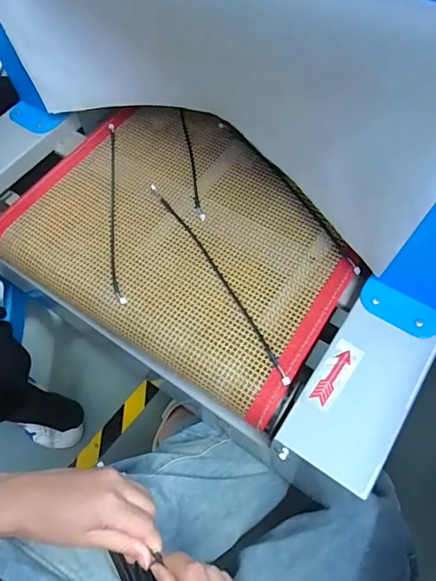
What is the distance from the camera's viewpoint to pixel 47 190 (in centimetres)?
52.5

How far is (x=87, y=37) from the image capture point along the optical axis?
43.0 centimetres

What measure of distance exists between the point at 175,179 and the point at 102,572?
41.9cm

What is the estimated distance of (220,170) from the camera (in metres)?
0.529

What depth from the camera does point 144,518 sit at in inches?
12.94

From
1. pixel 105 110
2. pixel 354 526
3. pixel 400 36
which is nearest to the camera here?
pixel 400 36

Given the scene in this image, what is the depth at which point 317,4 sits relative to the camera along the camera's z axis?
0.868ft

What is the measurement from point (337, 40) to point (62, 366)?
3.370ft

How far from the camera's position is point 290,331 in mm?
424

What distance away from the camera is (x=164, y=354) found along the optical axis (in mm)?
435

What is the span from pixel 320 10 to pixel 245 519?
0.500 m

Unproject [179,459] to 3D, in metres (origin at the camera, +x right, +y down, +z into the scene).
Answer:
(-0.044, 0.196, 0.498)

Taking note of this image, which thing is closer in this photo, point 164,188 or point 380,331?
point 380,331

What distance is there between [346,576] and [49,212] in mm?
505

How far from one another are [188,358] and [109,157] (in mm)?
293

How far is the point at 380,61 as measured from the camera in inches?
10.85

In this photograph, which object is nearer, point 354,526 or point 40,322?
point 354,526

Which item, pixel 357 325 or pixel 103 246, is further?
pixel 103 246

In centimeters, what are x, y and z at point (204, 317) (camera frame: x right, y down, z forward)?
(-1.4, 2.8, 44.3)

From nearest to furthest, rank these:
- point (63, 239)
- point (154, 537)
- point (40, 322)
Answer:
point (154, 537) < point (63, 239) < point (40, 322)

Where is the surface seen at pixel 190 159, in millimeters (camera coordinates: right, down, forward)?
(-36, -170, 545)

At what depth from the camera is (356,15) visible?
0.253 metres

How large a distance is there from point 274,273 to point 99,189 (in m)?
0.243
